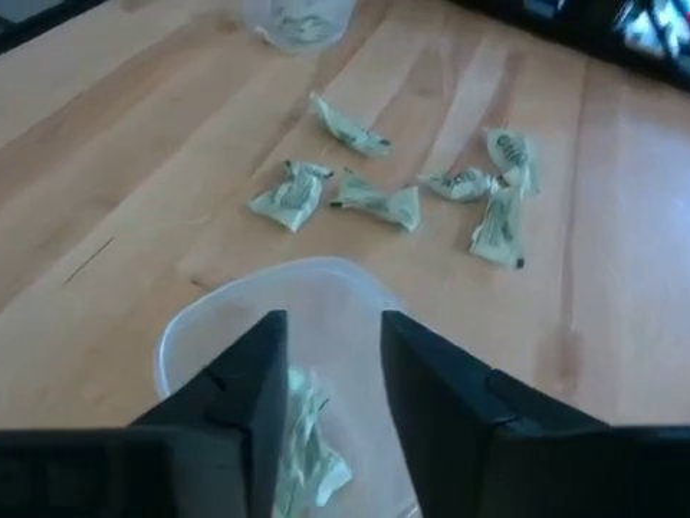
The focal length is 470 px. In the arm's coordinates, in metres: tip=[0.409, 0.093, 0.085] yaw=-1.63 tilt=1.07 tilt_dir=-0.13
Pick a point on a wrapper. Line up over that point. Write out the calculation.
Wrapper: at (306, 438)
Spot straight below the gripper: (300, 444)
Error right in the picture: about 0.003 m
Error up in the picture: about 0.002 m
Picture right, in the arm's axes = (cos(yaw), sin(yaw)) = (cos(-1.63), sin(-1.63)) = (-0.059, -0.998)
Picture up, in the arm's axes = (-sin(yaw), cos(yaw)) = (0.998, -0.059)
Move = error right * picture right + error up * picture up = 0.003 * (-0.059, -0.998) + 0.002 * (0.998, -0.059) = (0.002, -0.003) m
Target = tip + move = (0.409, 0.093) + (0.002, -0.003) = (0.411, 0.090) m
Distance to move = sqrt(0.002^2 + (-0.003)^2) = 0.004 m
Already lined up (within 0.02 m)? 0.004 < 0.02, so yes
